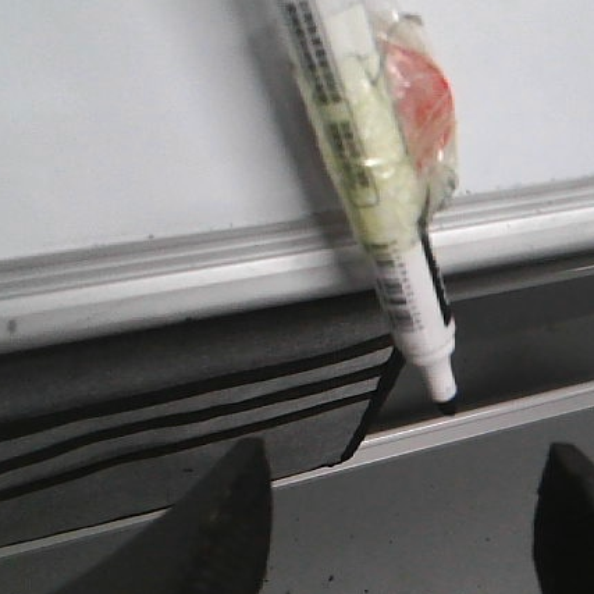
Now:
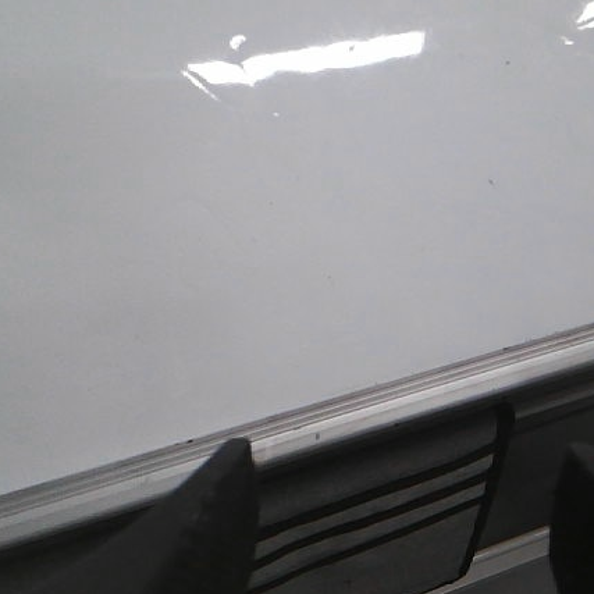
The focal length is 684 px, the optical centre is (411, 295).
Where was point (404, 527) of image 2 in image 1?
[262, 421]
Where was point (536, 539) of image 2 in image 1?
[434, 428]
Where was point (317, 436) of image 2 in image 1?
[20, 323]
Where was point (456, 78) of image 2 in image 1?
out of view
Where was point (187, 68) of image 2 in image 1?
out of view
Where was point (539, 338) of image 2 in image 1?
[482, 195]
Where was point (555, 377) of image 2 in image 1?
[498, 267]
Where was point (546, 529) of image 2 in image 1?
[450, 417]
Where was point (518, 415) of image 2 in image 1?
hidden
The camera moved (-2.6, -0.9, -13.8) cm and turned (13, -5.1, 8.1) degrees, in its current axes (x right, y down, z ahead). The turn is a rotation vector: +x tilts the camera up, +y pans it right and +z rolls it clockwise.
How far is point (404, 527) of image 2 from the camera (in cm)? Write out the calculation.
Same point in image 1: (262, 421)
Lens distortion: small
With the camera's turn undone = (262, 421) rotated by (-13, 5.1, -8.1) degrees = (348, 605)
Disparity in y = 605 - 527 = 78 px
Pixels from centre = 605 - 295 = 310 px
Depth = (focal length · move down - pixels from centre · move ahead) / disparity = (684 · (-0.9) - 310 · (-13.8)) / 78 = (-615.6 - (-4278)) / 78 = 3662.4 / 78 = 47.0 cm
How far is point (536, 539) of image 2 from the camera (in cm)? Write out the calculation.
Same point in image 1: (434, 428)
Lens distortion: small
With the camera's turn undone = (434, 428) rotated by (-13, 5.1, -8.1) degrees = (531, 591)
Disparity in y = 591 - 539 = 52 px
Pixels from centre = 591 - 295 = 296 px
Depth = (focal length · move down - pixels from centre · move ahead) / disparity = (684 · (-0.9) - 296 · (-13.8)) / 52 = (-615.6 - (-4084.8)) / 52 = 3469.2 / 52 = 66.7 cm
